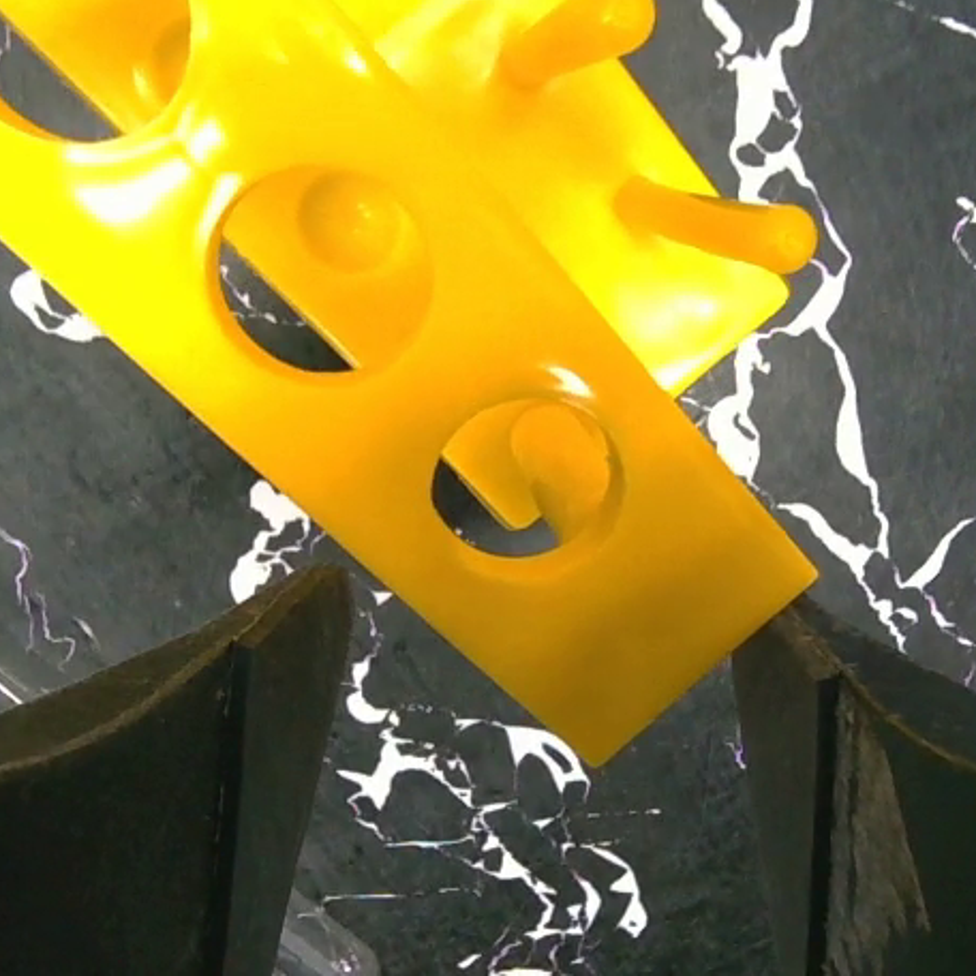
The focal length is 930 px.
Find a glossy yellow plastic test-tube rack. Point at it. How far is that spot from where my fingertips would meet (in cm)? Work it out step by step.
Where the fingertips would meet: pixel (532, 582), depth ≈ 14.9 cm
Glossy yellow plastic test-tube rack: pixel (596, 623), depth ≈ 11.1 cm
Ahead = object depth - fingertip depth = 11.1 - 14.9 = -3.8 cm
Right of the fingertips ≈ 1.0 cm
Down from the fingertips ≈ 0.1 cm
Straight-line distance = √(ahead² + right² + down²) = √((-3.8)² + 1.0² + 0.1²) = 3.9 cm
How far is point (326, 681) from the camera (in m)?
0.14
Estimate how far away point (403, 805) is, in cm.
22.3
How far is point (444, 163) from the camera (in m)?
0.09
